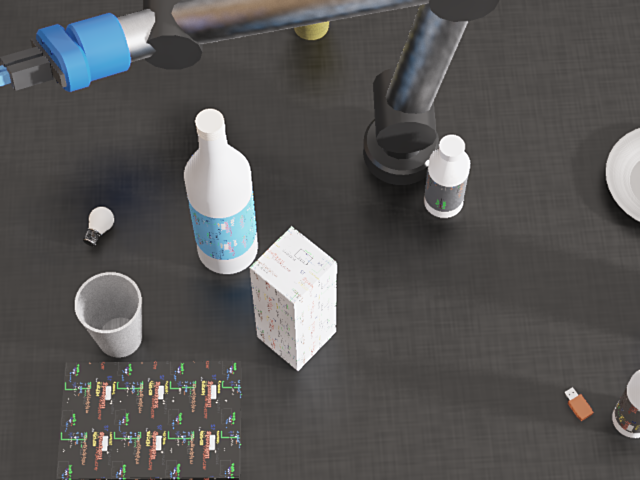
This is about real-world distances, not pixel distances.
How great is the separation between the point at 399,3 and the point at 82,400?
59.2 cm

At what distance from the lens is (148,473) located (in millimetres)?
1586

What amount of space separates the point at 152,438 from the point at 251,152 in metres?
0.414

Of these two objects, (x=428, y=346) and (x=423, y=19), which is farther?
(x=428, y=346)

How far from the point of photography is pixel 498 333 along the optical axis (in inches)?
66.51

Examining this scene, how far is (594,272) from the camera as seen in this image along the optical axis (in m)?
1.726

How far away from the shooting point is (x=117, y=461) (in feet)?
5.225

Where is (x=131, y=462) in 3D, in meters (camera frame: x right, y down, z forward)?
(-0.218, 0.257, 1.592)

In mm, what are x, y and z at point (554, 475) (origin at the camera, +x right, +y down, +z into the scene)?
(274, 275, 1608)

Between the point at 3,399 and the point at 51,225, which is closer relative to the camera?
the point at 3,399

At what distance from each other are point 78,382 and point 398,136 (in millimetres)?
487

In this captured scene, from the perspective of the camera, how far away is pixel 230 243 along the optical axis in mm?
1654

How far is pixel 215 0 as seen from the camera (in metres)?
1.637

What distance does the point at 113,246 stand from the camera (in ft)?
5.726

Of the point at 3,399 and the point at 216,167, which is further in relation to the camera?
the point at 3,399

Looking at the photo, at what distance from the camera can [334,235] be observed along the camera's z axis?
175.1 centimetres

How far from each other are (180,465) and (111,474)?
80 millimetres
